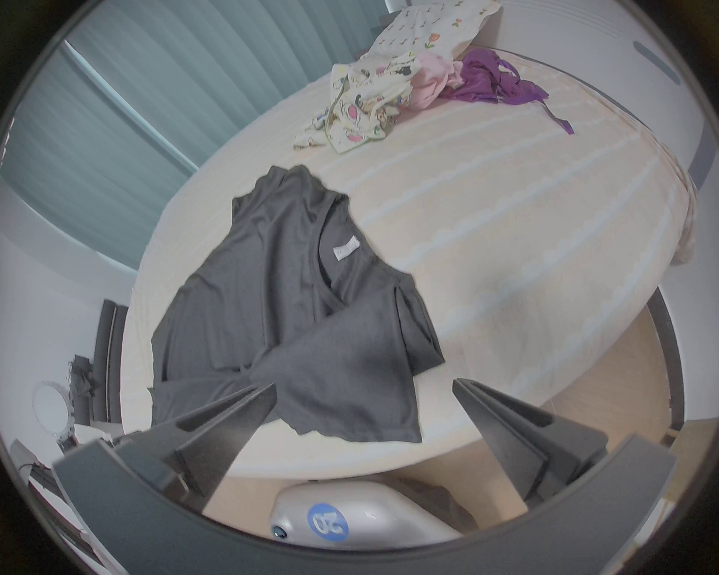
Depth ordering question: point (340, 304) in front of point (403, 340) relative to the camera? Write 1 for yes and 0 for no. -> 0
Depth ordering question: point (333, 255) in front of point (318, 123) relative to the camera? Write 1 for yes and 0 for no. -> 1
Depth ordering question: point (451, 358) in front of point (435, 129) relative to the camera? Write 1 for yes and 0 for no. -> 1
